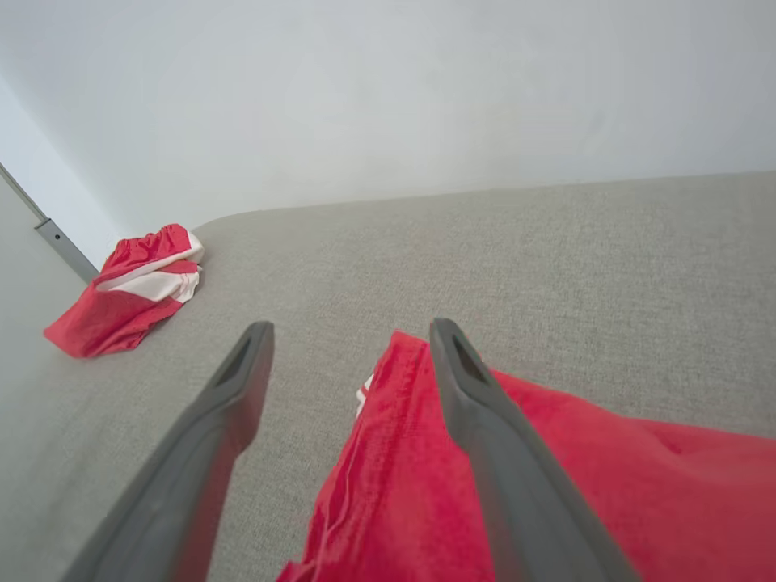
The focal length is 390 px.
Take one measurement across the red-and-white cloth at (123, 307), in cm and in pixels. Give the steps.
Physical span ≈ 18.4 cm
Edges: (82, 356), (188, 230)
Span in the image = √((188 − 82)² + (356 − 230)²) = 165 px
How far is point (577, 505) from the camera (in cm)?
6.1
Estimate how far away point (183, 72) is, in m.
0.62
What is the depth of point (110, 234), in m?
1.07
